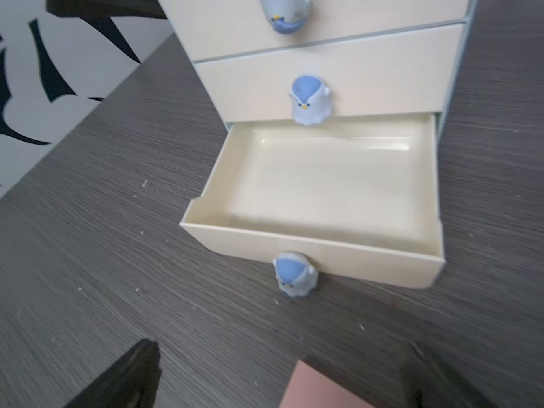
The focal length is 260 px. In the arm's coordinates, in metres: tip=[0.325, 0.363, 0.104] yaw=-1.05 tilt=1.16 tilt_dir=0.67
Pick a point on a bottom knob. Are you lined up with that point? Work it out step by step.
Bottom knob: at (294, 275)
Going straight down, the gripper lands at: (328, 381)
Gap right in the image ≈ -0.010 m
Gap up in the image ≈ 0.049 m
Image right, in the arm's axes = (cos(yaw), sin(yaw)) = (cos(-1.05), sin(-1.05)) = (0.498, -0.867)
Image up, in the arm's axes = (-sin(yaw), cos(yaw)) = (0.867, 0.498)
Move = gap right × image right + gap up × image up = -0.010 × (0.498, -0.867) + 0.049 × (0.867, 0.498) = (0.038, 0.033) m
Target = tip + move = (0.325, 0.363) + (0.038, 0.033) = (0.363, 0.396) m
Distance to move = √(0.038² + 0.033²) = 0.050 m
Lined up (within 0.02 m)? 0.050 ≥ 0.02, so no
